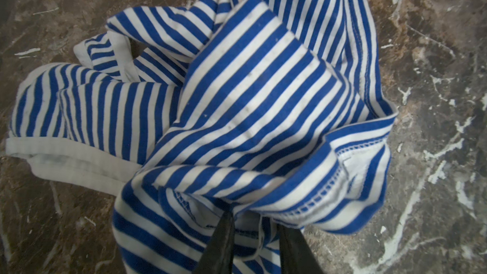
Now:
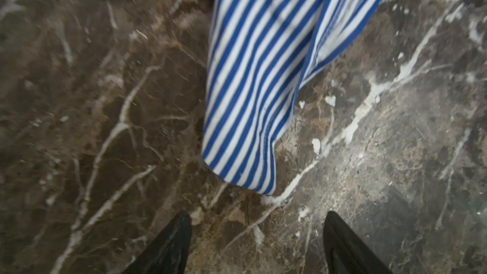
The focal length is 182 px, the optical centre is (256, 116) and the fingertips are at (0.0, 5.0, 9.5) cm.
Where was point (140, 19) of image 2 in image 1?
[88, 202]
